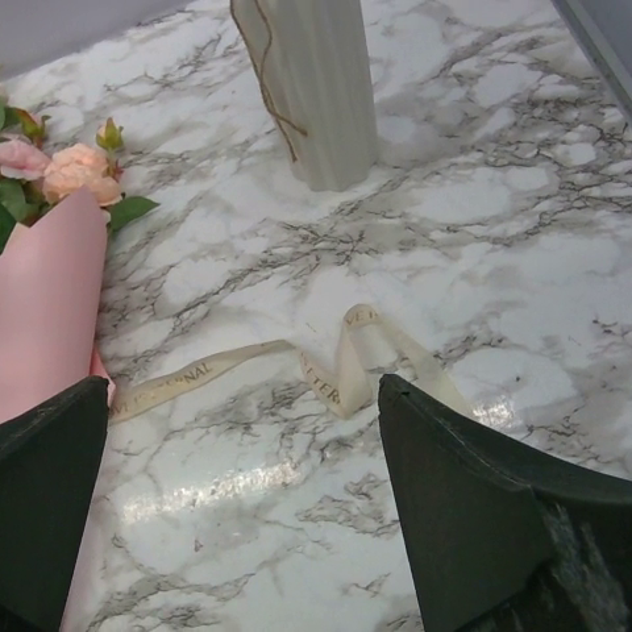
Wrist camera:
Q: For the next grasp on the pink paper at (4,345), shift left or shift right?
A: The pink paper at (4,345) lies to the gripper's left.
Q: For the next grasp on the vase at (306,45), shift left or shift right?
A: The vase at (306,45) lies to the gripper's right.
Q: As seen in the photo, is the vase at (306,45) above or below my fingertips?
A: In the photo, the vase at (306,45) is above the fingertips.
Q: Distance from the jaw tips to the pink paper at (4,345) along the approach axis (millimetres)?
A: Measured along the approach axis, the fingertips are short of the pink paper at (4,345) by 171 millimetres.
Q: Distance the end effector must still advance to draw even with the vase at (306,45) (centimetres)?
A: Depth-wise, along the approach, the vase at (306,45) lies in front of the fingers by 25.7 centimetres.
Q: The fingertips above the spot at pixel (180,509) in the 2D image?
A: Yes.
